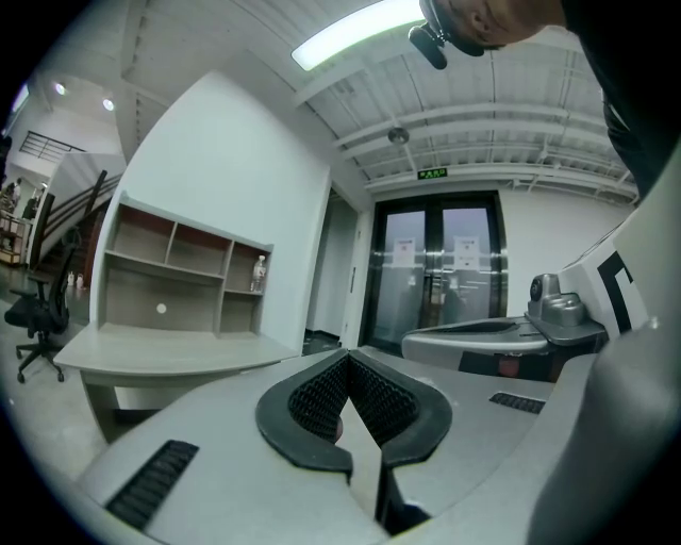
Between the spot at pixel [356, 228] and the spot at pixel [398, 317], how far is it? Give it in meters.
Roughly 1.41m.

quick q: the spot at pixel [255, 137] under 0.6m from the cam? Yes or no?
No.

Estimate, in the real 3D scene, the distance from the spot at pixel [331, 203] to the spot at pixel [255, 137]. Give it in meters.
Roughly 2.04m.

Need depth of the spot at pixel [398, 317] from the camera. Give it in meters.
Roughly 2.12m.

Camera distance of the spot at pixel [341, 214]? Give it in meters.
Roughly 2.68m.

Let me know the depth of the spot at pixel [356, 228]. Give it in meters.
Roughly 2.32m.

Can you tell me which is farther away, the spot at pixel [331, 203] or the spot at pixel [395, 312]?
The spot at pixel [331, 203].

